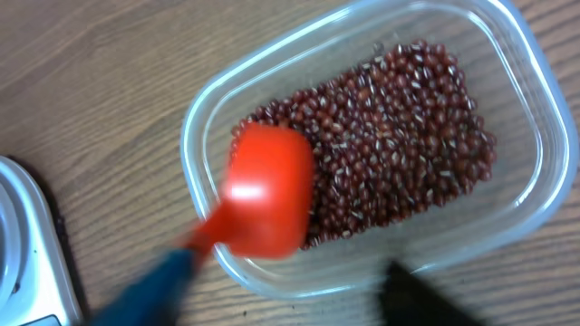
the white scale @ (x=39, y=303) camera distance: 24.2 cm
the white scale left/right from fingers: Left by 20.6 cm
Vertical direction from the gripper axis to the white scale in wrist view: Down
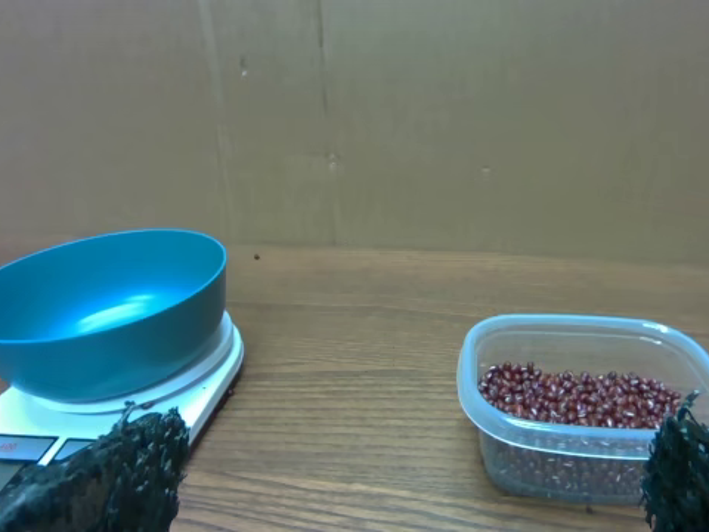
the white scale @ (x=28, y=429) camera distance: 31.3 cm
the blue bowl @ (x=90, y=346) left/right from fingers: Left by 19.7 cm
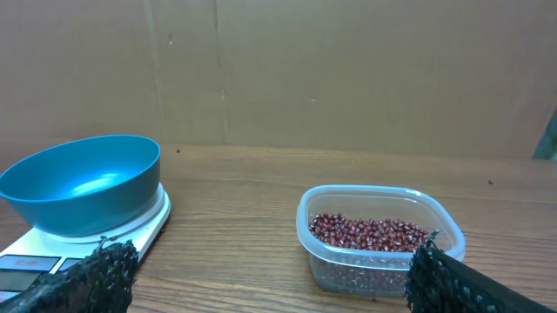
the white scale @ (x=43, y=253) camera distance: 31.2 cm
the blue bowl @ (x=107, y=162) left/right from fingers: Left by 25.0 cm
